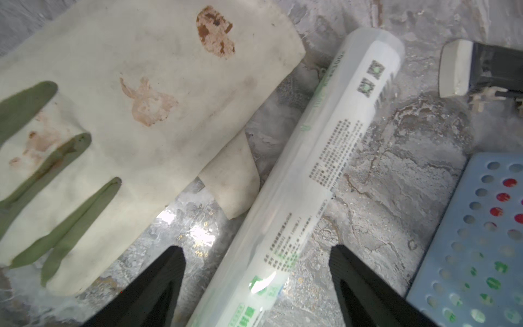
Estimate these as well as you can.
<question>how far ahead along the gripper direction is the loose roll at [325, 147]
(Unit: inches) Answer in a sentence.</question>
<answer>Moving straight along its axis, the tool tip reaches the level of the loose roll at [325, 147] after 2.1in.</answer>
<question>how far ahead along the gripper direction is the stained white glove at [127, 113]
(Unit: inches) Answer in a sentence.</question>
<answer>Moving straight along its axis, the tool tip reaches the level of the stained white glove at [127, 113] after 2.7in.</answer>
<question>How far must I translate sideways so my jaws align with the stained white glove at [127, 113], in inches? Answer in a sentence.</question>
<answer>With respect to the gripper tips, the lateral displacement of the stained white glove at [127, 113] is 3.7in left.</answer>
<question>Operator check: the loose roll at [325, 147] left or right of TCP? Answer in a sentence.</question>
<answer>The lateral correction needed for the loose roll at [325, 147] is to the right.</answer>
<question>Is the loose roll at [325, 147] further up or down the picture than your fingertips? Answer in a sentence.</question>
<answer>The loose roll at [325, 147] is further up in the picture.</answer>
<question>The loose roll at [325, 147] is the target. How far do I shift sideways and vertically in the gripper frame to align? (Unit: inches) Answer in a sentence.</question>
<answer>In the gripper's frame, pointing the fingers straight at the loose roll at [325, 147] calls for a shift of 1.8in right and 1.4in up.</answer>
